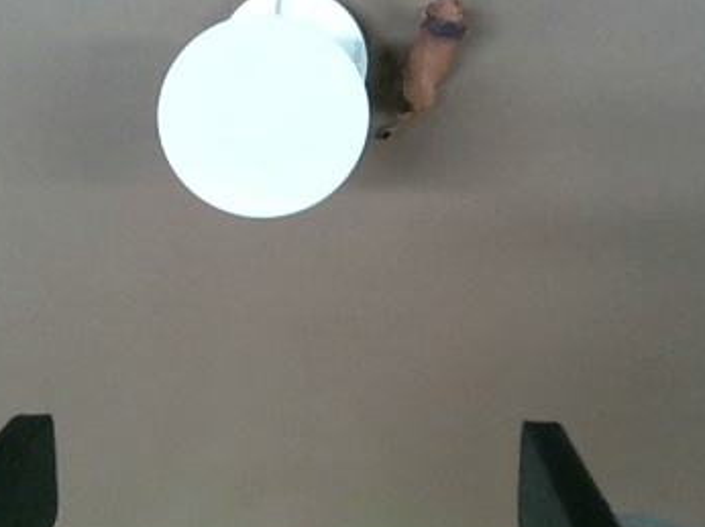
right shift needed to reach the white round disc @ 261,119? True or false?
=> false
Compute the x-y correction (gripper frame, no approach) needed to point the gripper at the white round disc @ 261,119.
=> 32 millimeters left, then 66 millimeters up
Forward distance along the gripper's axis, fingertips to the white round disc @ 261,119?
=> 276 millimeters
